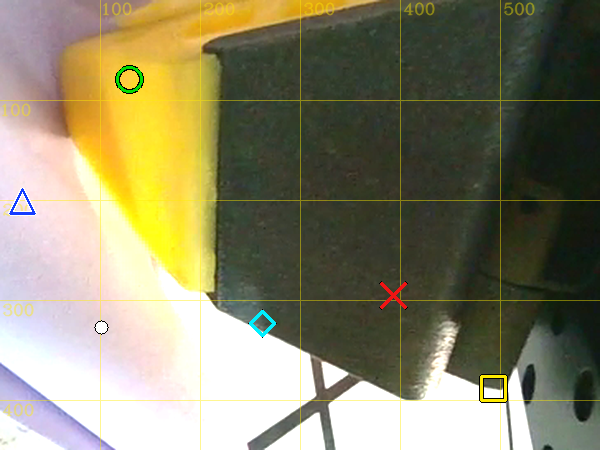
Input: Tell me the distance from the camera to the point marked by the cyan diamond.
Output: 90 millimetres
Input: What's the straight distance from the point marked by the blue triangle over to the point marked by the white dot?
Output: 24 millimetres
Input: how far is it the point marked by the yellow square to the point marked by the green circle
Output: 68 millimetres
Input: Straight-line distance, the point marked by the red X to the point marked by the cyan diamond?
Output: 19 millimetres
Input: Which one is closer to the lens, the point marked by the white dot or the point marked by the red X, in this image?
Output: the point marked by the red X
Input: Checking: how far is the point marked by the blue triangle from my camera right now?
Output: 99 millimetres
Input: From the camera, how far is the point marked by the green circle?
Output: 82 millimetres
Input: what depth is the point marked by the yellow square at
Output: 98 millimetres
